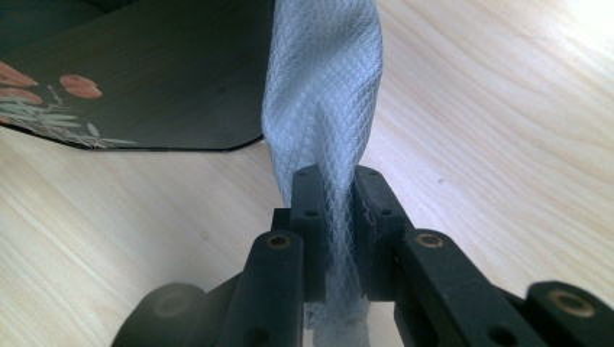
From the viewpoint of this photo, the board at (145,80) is 5.4 in away.
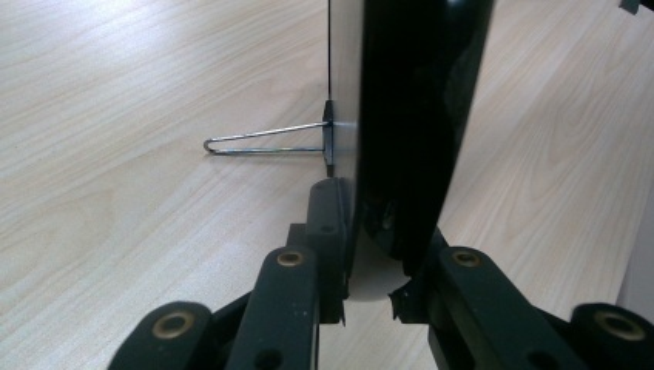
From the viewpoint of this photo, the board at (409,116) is 1.9 in away.
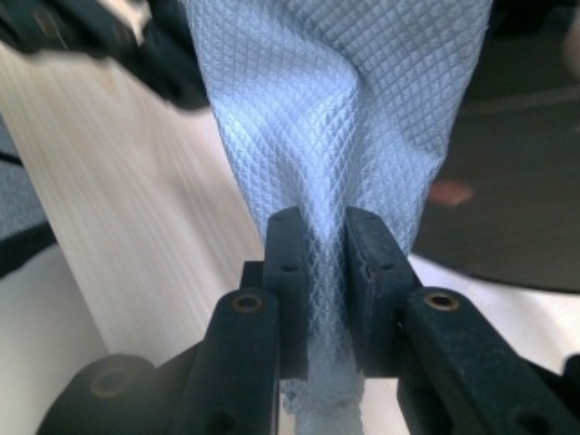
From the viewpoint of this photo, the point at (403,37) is 3.6 in away.
